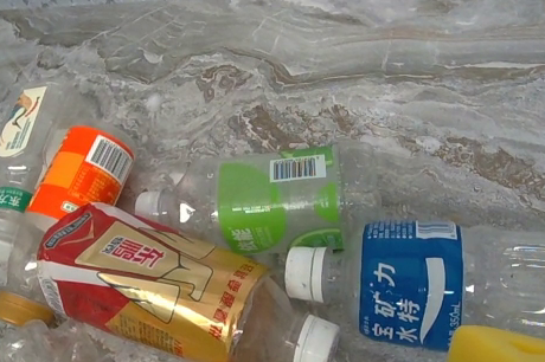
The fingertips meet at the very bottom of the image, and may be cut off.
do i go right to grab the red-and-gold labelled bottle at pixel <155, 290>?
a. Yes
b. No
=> b
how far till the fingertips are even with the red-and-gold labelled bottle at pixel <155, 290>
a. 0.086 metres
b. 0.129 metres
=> b
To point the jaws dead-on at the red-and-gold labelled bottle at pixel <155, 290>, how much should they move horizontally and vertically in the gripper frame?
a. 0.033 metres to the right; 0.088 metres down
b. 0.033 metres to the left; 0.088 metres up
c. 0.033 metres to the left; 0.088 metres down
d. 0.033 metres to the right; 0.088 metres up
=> c
